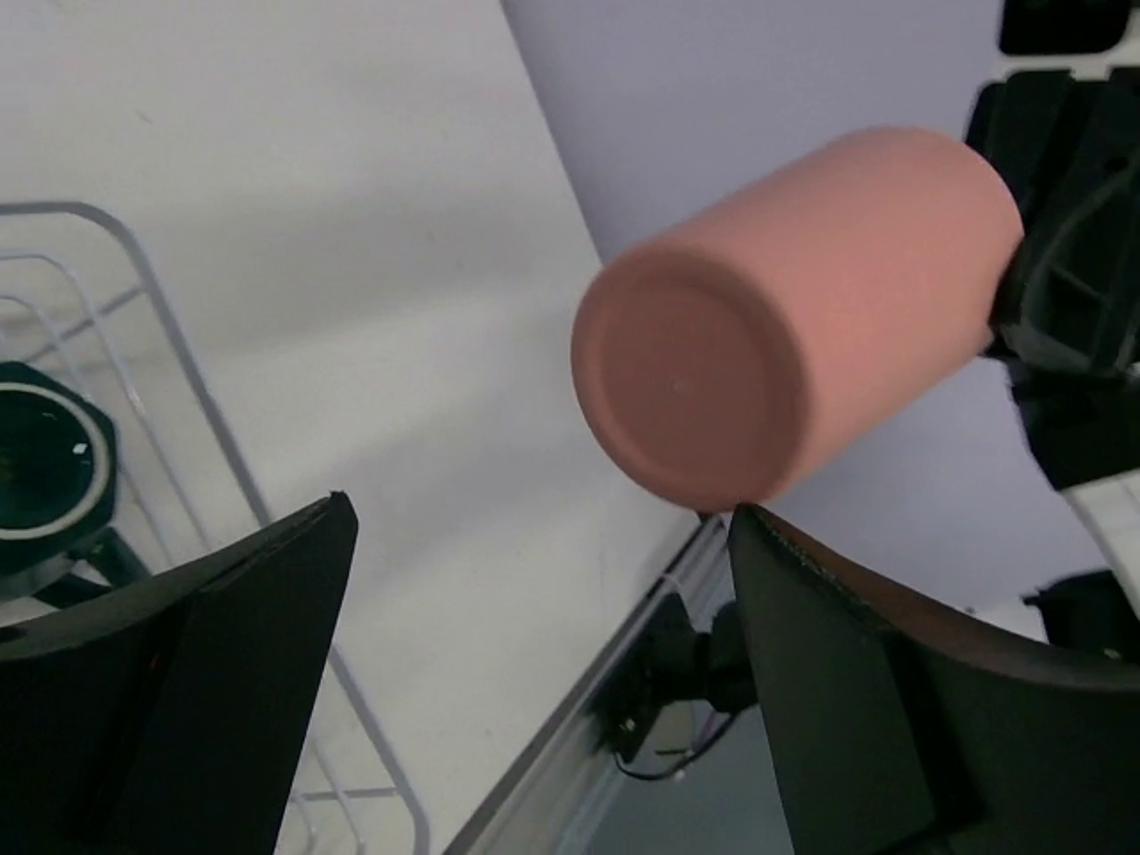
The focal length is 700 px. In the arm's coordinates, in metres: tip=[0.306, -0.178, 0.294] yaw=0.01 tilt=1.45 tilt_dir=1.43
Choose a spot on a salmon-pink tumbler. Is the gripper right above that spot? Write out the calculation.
Salmon-pink tumbler: at (750, 339)
Spot straight below the gripper: (49, 651)
Offset right in the picture ≈ -0.002 m
Offset up in the picture ≈ 0.022 m
Picture right, in the arm's axes = (cos(yaw), sin(yaw)) = (cos(0.01), sin(0.01)) = (1.000, 0.010)
Picture up, in the arm's axes = (-sin(yaw), cos(yaw)) = (-0.010, 1.000)
Move = offset right × picture right + offset up × picture up = -0.002 × (1.000, 0.010) + 0.022 × (-0.010, 1.000) = (-0.002, 0.022) m
New position = tip + move = (0.306, -0.178) + (-0.002, 0.022) = (0.304, -0.156) m
Length of the move = √((-0.002)² + 0.022²) = 0.022 m
Lined up (within 0.02 m)? 0.022 ≥ 0.02, so no
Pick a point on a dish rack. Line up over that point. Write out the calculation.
Dish rack: at (191, 512)
Spot straight below the gripper: (49, 651)
Offset right in the picture ≈ 0.040 m
Offset up in the picture ≈ 0.078 m
Picture right, in the arm's axes = (cos(yaw), sin(yaw)) = (cos(0.01), sin(0.01)) = (1.000, 0.010)
Picture up, in the arm's axes = (-sin(yaw), cos(yaw)) = (-0.010, 1.000)
Move = offset right × picture right + offset up × picture up = 0.040 × (1.000, 0.010) + 0.078 × (-0.010, 1.000) = (0.039, 0.078) m
New position = tip + move = (0.306, -0.178) + (0.039, 0.078) = (0.345, -0.100) m
Length of the move = √(0.039² + 0.078²) = 0.087 m
Lined up before the move (within 0.02 m)? 0.087 ≥ 0.02, so no
